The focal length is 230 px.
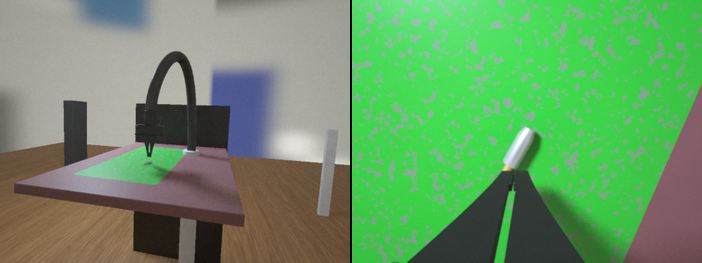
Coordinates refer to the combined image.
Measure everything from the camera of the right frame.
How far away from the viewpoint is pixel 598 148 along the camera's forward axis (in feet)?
0.552

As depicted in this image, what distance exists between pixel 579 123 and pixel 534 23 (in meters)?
0.075

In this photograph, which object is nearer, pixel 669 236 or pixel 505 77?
pixel 505 77

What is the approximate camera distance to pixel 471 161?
0.568ft

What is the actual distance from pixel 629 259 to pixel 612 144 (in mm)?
101

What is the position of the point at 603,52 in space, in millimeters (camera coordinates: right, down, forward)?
(51, -53, 153)

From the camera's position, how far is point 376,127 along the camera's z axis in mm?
169

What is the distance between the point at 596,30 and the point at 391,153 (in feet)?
0.568

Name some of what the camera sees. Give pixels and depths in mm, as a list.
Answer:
- plug (518, 148): 157 mm

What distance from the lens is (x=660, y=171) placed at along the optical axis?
171 mm

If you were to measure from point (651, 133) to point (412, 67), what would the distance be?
0.581 feet

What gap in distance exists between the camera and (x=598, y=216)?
18.1 centimetres

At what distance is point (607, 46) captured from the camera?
0.499 ft

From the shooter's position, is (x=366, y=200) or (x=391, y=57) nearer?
(x=391, y=57)

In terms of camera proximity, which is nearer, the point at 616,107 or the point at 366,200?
the point at 616,107

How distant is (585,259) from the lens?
19.0cm

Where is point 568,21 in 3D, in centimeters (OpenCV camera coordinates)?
(2.7, -7.2, 14.9)

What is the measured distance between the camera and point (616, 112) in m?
0.162
